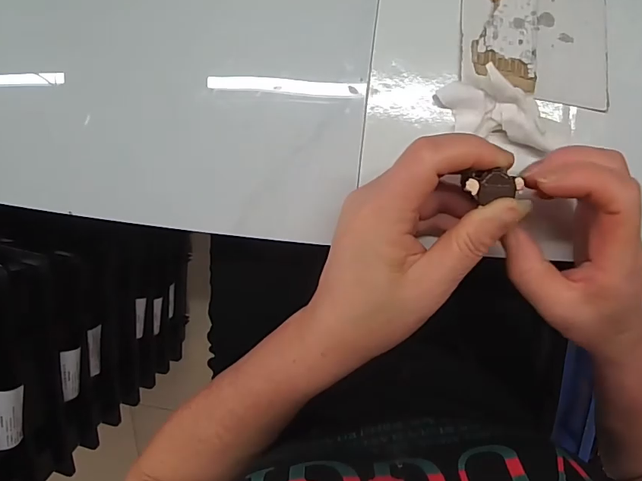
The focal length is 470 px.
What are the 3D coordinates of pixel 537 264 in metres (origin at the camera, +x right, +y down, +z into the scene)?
(0.110, 0.014, 0.220)

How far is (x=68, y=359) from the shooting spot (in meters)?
0.552

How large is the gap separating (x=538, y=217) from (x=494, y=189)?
8.7 cm

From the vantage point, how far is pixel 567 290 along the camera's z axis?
21.5 centimetres

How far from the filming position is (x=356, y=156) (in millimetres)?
275

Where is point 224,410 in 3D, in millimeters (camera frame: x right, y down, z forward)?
(-62, 104, 270)

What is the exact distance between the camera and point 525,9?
247mm

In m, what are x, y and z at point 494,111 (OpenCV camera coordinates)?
(0.101, -0.076, 0.255)

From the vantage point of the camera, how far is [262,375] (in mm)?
260

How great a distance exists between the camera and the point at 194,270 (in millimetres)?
1056

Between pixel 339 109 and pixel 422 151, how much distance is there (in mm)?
93

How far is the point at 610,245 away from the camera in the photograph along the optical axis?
187 mm

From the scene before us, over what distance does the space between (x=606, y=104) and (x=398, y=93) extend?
0.142 m

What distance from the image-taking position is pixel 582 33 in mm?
252

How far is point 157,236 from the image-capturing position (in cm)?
82.6
